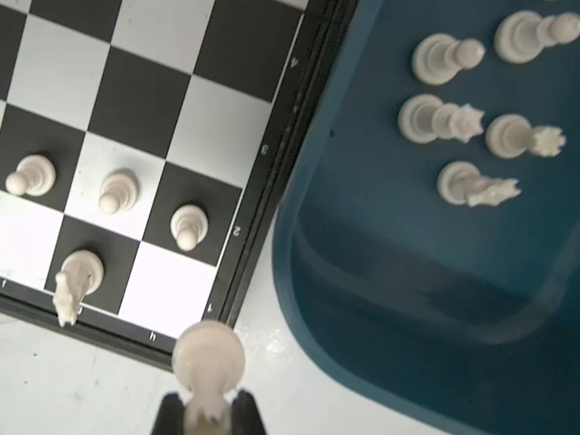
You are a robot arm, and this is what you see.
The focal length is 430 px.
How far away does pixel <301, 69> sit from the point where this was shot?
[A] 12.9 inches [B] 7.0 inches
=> B
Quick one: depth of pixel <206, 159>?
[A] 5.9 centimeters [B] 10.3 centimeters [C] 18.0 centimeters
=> C
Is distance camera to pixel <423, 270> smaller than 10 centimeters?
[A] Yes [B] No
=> B
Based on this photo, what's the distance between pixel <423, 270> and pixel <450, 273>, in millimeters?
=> 13 millimeters
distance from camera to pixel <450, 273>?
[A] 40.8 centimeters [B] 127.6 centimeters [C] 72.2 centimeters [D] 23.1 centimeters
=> D
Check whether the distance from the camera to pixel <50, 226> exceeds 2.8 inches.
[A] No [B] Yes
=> B
